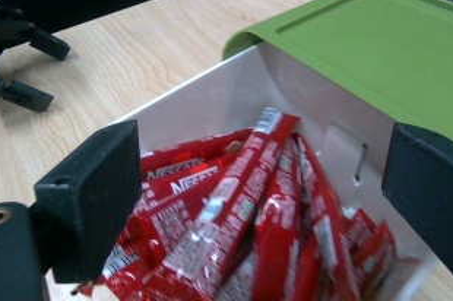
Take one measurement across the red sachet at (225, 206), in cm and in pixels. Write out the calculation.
True size ≈ 2.3 cm
Endpoints: (210, 196), (251, 224)
Size in the image = √((251 − 210)² + (224 − 196)²) = 50 px
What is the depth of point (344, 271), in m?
0.122
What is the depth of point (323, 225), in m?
0.138
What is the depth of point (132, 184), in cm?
9.0
